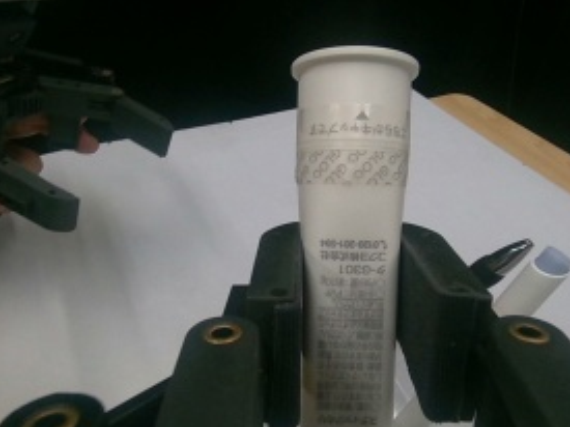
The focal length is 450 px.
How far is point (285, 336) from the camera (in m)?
0.066
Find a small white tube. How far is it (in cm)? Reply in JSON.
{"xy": [544, 272], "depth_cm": 15.8}
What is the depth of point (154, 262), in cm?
33.2
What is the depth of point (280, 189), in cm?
40.9
